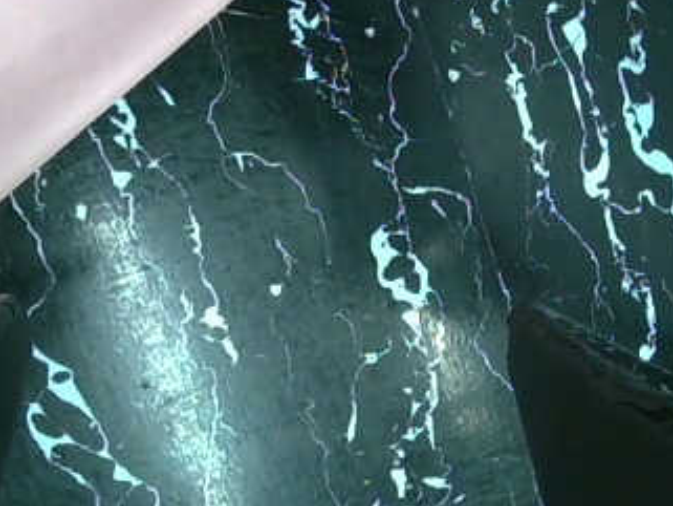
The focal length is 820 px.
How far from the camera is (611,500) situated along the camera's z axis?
4.37 inches

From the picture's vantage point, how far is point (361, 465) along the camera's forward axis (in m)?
0.38

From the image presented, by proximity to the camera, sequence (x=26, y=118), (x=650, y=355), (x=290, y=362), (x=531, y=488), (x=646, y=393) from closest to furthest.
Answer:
(x=646, y=393) → (x=26, y=118) → (x=290, y=362) → (x=531, y=488) → (x=650, y=355)

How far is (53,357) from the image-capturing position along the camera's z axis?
12.57 inches

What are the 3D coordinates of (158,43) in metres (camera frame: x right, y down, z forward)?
(-0.073, -0.086, 0.327)

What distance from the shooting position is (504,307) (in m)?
0.41

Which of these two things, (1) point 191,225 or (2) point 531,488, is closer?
(1) point 191,225

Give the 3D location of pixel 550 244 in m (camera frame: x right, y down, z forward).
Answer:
(0.109, -0.005, 0.427)

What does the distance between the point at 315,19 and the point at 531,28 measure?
12.1 centimetres

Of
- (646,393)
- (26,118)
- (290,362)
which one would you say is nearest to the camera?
(646,393)

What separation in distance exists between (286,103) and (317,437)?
0.491ft

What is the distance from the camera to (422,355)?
0.40 meters

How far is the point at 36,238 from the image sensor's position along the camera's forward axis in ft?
1.03

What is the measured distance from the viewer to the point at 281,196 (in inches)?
14.17

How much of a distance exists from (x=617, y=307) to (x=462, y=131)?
13.4cm

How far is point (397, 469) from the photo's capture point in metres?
0.39

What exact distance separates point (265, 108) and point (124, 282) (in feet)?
0.32

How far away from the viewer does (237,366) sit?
1.162ft

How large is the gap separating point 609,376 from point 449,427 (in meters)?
0.30

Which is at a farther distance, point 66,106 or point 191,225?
point 191,225

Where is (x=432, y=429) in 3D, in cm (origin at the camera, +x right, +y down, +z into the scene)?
(4.5, 8.4, 39.9)

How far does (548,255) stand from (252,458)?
0.18 m

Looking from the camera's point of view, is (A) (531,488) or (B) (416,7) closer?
(B) (416,7)
